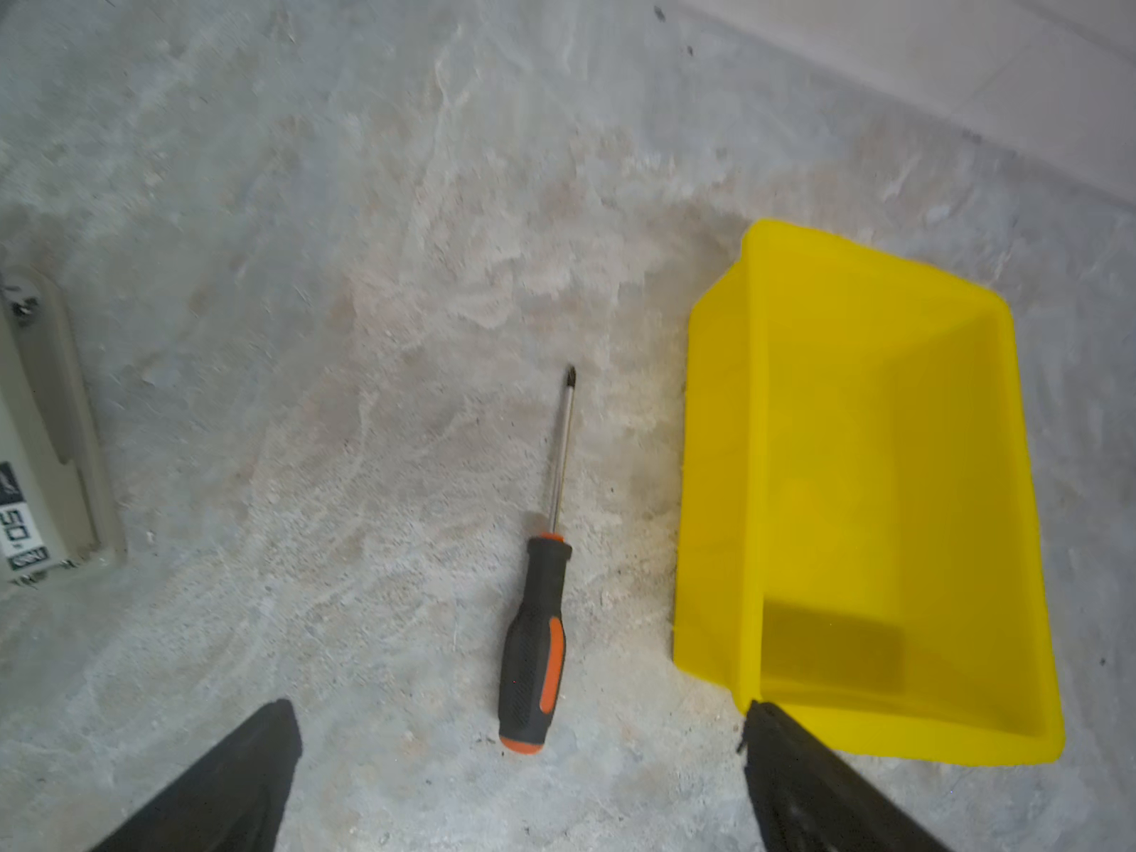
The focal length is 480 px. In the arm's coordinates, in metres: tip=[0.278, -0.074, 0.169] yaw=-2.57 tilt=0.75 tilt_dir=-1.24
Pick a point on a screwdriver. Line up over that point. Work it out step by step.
Screwdriver: pixel (534, 641)
Where the gripper would land: (456, 626)
Error right in the picture: about 0.037 m
Error up in the picture: about -0.006 m
Picture right, in the arm's axes = (cos(yaw), sin(yaw)) = (cos(-2.57), sin(-2.57)) = (-0.841, -0.541)
Picture up, in the arm's axes = (-sin(yaw), cos(yaw)) = (0.541, -0.841)
Move = error right * picture right + error up * picture up = 0.037 * (-0.841, -0.541) + (-0.006) * (0.541, -0.841) = (-0.034, -0.015) m
Goal = tip + move = (0.278, -0.074) + (-0.034, -0.015) = (0.244, -0.089) m
Distance to move = sqrt((-0.034)^2 + (-0.015)^2) = 0.037 m
Already lined up (within 0.02 m)? 0.037 >= 0.02, so no
